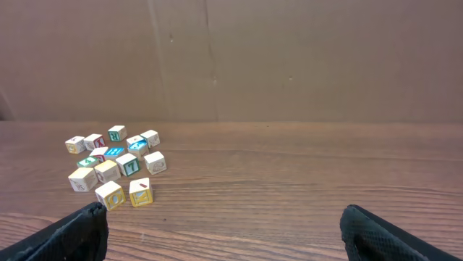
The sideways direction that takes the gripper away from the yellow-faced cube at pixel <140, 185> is right.
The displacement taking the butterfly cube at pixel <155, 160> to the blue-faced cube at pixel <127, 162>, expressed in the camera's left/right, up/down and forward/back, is 5.1 cm left, 0.4 cm down and 0.2 cm back.
